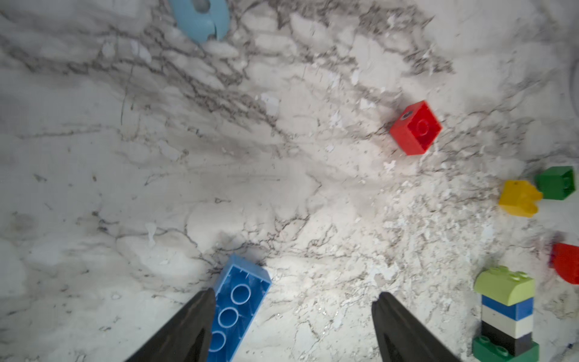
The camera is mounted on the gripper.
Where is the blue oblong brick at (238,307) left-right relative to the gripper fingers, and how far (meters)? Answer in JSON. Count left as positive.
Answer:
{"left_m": 0.039}
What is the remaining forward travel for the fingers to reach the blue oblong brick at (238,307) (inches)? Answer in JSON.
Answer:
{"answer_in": 1.2}
